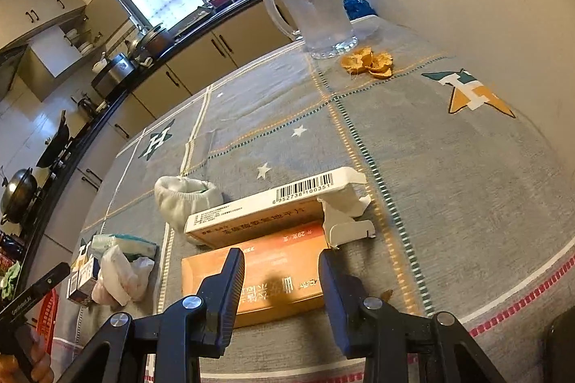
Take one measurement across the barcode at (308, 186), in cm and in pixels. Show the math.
Real span ≈ 3.2 cm
Edge pixels: (276, 196), (332, 179)
Apparent span = √((332 - 276)² + (196 - 179)²) = 59 px
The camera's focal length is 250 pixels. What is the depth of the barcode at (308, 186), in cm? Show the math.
Depth = focal length · real span / apparent span = 250 · 3.2 / 59 = 13.6 cm
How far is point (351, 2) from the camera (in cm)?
59.7
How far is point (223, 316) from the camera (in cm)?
7.4
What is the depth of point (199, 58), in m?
1.313
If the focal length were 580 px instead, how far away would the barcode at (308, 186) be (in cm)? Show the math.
Depth = focal length · real span / apparent span = 580 · 3.2 / 59 = 31.5 cm
